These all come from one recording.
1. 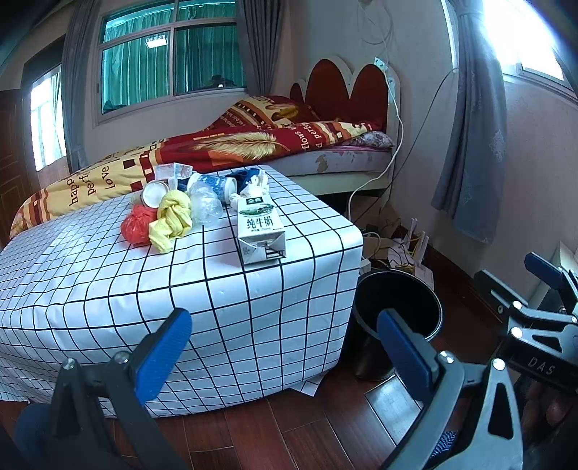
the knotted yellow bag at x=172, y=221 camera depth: 0.303 m.
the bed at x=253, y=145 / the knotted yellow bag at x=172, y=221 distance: 0.540 m.
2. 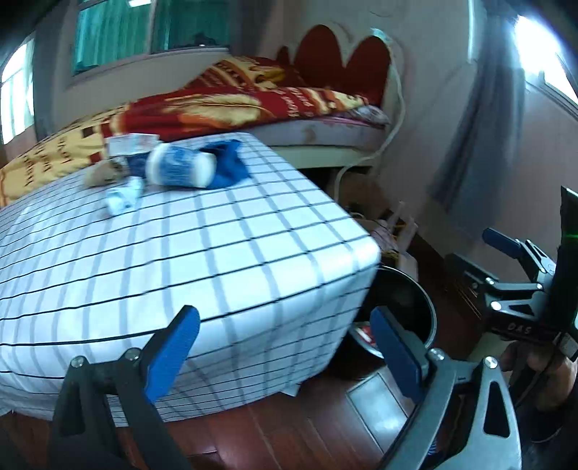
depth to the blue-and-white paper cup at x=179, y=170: 0.268 m.
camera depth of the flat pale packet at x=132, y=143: 0.254 m.
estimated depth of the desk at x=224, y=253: 0.210 m.
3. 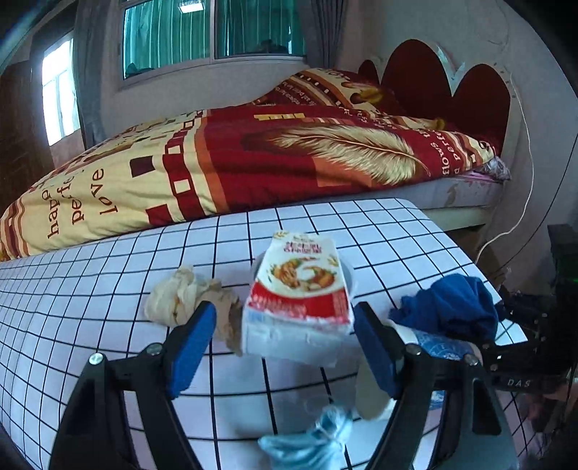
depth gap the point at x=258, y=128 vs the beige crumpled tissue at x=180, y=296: 0.246 m.
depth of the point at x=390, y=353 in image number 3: 0.068 m.
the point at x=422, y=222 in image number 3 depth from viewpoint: 0.315 m.
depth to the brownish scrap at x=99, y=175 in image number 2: 0.295 m.
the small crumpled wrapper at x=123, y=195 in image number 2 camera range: 0.240 m.
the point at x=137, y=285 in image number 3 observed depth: 0.226 m.
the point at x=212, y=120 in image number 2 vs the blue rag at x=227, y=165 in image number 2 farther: The point at x=212, y=120 in image number 2.
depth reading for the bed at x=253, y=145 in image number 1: 0.731 m.
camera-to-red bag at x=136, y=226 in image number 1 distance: 0.296 m.
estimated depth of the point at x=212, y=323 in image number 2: 0.162 m.
